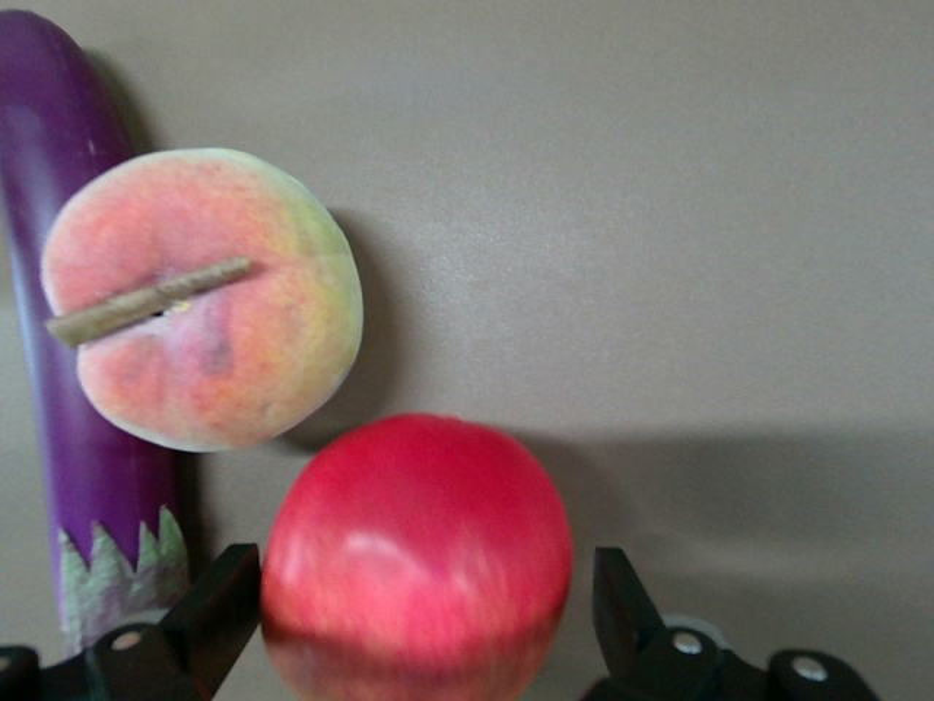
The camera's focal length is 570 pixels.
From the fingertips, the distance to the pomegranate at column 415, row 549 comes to 4.8 cm.
